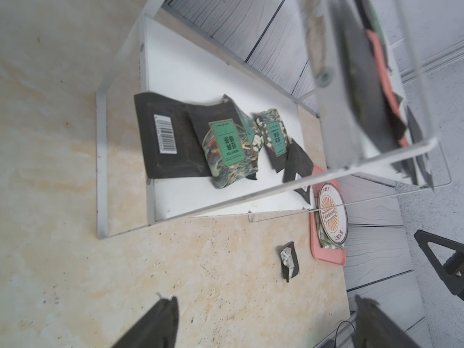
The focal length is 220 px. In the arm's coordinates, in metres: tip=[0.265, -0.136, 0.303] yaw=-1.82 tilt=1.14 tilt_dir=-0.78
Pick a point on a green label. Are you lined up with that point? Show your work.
Green label: at (224, 128)
Spot straight below the gripper: (82, 294)
Error right in the picture ≈ 0.053 m
Error up in the picture ≈ 0.162 m
Picture right, in the arm's axes = (cos(yaw), sin(yaw)) = (cos(-1.82), sin(-1.82)) = (-0.247, -0.969)
Picture up, in the arm's axes = (-sin(yaw), cos(yaw)) = (0.969, -0.247)
Move = error right * picture right + error up * picture up = 0.053 * (-0.247, -0.969) + 0.162 * (0.969, -0.247) = (0.144, -0.091) m
Goal = tip + move = (0.265, -0.136) + (0.144, -0.091) = (0.409, -0.227) m
Length of the move = sqrt(0.144^2 + (-0.091)^2) = 0.170 m
Lined up (within 0.02 m)? 0.170 >= 0.02, so no
